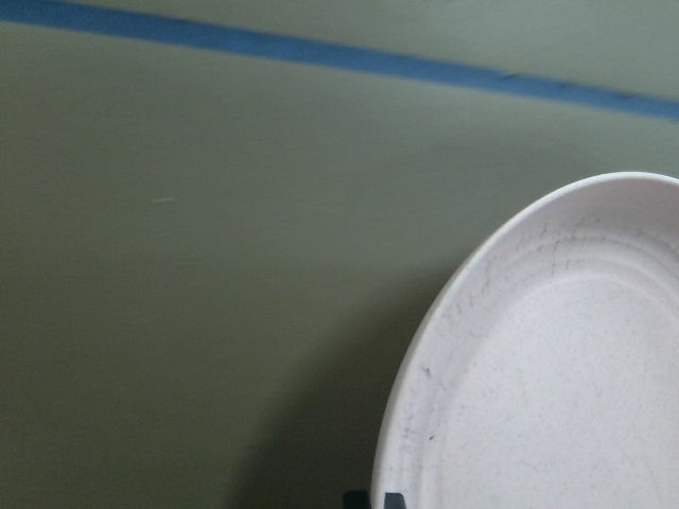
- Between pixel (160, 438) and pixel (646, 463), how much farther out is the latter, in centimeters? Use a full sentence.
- With pixel (160, 438) set to zero depth, pixel (646, 463) sits at 2.8 cm.
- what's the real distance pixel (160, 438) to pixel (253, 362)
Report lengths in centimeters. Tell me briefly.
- Straight-line distance, pixel (160, 438) to pixel (253, 362): 4.2 cm.
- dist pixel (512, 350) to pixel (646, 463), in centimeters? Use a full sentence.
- The distance from pixel (512, 350) to pixel (646, 463) is 8.3 cm.
